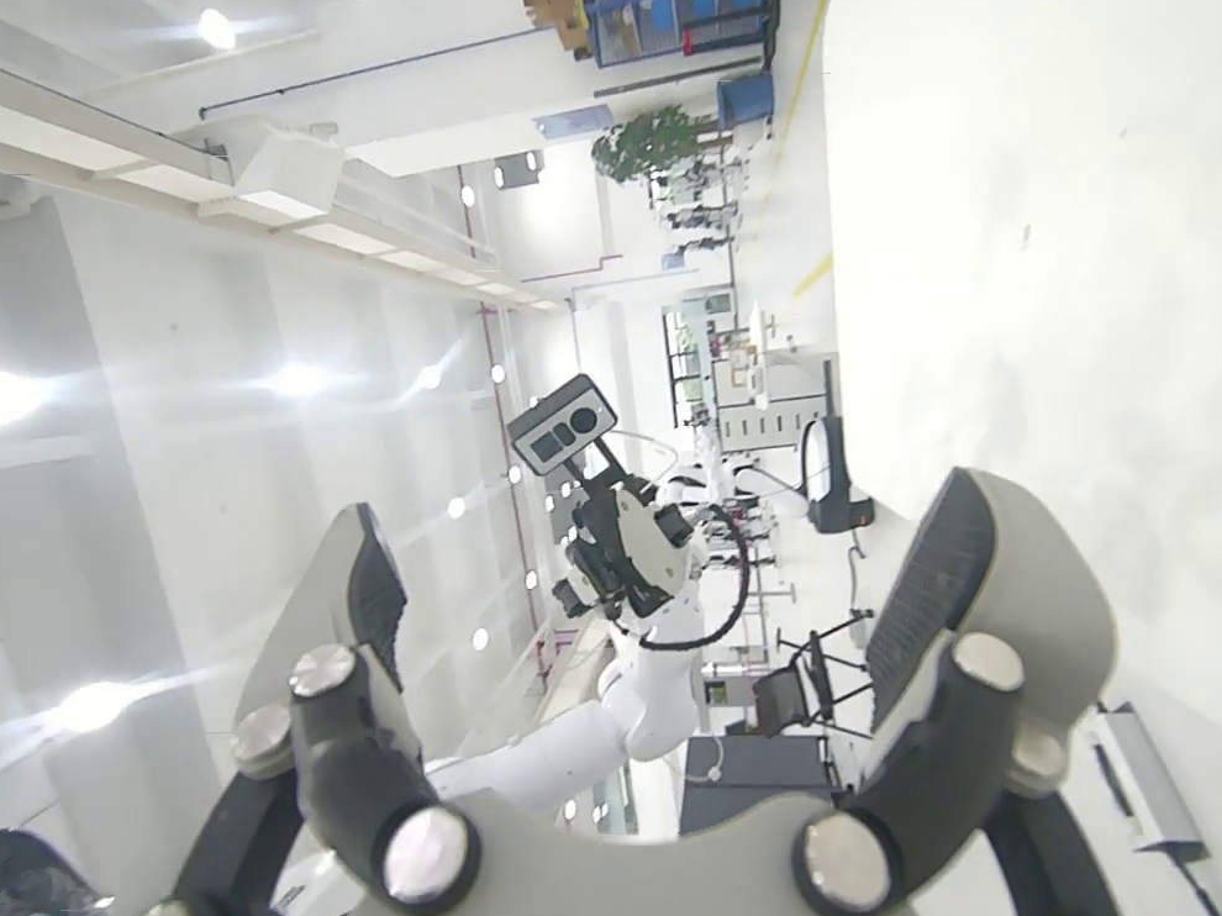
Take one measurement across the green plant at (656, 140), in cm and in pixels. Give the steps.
True size ≈ 116.0 cm
Edge pixels: (595, 162), (710, 121)
Size in the image = √((710 − 595)² + (162 − 121)²) = 122 px
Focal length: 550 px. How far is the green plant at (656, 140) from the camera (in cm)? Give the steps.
Depth = focal length × true size / size in the image = 550 × 116.0 / 122 = 523.0 cm
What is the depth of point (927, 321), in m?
0.439
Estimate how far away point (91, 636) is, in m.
4.025
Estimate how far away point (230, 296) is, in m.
5.132
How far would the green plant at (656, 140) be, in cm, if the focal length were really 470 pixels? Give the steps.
Depth = focal length × true size / size in the image = 470 × 116.0 / 122 = 446.9 cm
